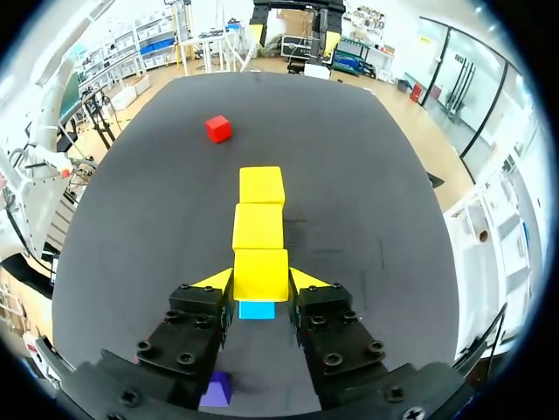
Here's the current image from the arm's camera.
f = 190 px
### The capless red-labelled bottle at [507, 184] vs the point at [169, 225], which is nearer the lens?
capless red-labelled bottle not visible

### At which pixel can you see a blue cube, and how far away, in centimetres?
[258, 308], 13.5 cm

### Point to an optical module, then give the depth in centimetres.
can't see any optical module

